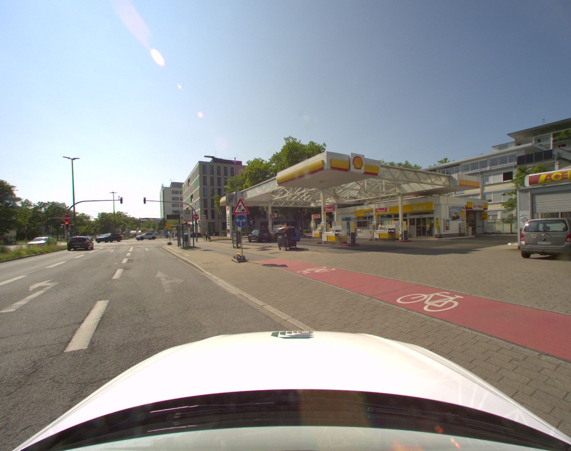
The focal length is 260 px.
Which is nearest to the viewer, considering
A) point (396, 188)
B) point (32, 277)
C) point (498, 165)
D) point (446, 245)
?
point (32, 277)

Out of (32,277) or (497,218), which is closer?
(32,277)

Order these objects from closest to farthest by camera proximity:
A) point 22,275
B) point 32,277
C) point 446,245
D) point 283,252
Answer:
point 32,277 < point 22,275 < point 283,252 < point 446,245

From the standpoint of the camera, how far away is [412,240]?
23.1m

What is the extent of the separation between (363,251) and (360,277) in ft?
25.3

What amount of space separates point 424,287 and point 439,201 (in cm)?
2355

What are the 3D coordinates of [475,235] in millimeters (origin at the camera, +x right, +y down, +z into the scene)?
(20679, 1143, 27621)

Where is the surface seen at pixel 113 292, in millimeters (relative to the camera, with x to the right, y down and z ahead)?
(-4569, 1777, 6814)

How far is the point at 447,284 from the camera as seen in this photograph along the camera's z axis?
19.9 ft

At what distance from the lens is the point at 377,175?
18.0 m

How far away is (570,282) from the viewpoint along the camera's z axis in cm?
566

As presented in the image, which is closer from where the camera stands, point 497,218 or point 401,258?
point 401,258

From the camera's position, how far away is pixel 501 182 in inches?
1425

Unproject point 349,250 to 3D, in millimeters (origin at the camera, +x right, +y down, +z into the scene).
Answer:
(3828, 1510, 15248)

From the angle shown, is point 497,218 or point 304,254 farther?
point 497,218

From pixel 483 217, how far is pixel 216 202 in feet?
217

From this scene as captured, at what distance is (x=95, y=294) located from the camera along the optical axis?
660 cm

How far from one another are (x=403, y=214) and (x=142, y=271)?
31.2m

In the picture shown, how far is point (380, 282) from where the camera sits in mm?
6628

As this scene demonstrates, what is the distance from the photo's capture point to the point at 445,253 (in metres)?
12.5

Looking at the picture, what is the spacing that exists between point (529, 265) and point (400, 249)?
26.4ft

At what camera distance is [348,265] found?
9518mm

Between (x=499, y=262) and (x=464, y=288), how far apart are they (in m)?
4.79
